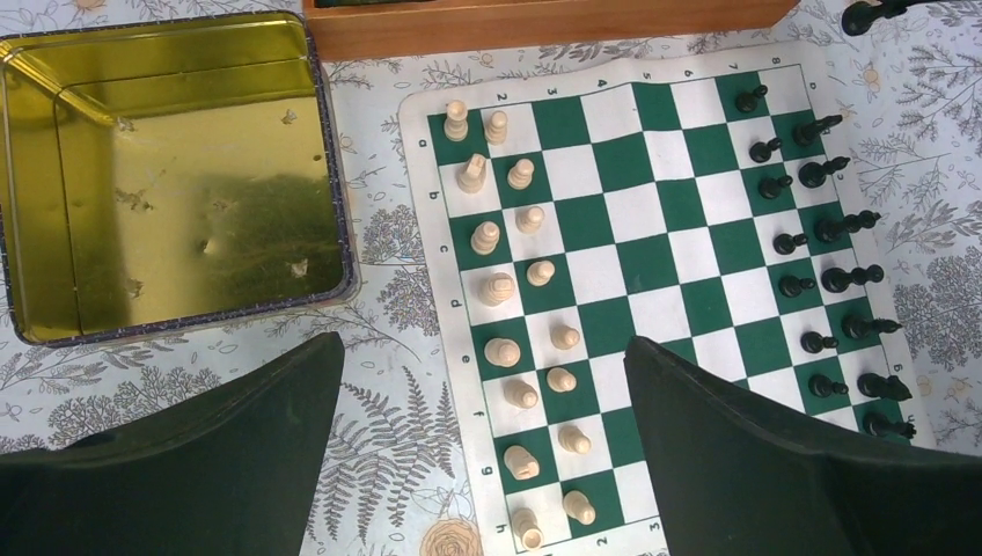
> Looking at the fingertips, which is closer: the board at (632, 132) or the black pawn at (762, 150)?
the board
> Need to know: does aligning with the shiny yellow tin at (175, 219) require a leftward move of the jaws? (Y/N)
Y
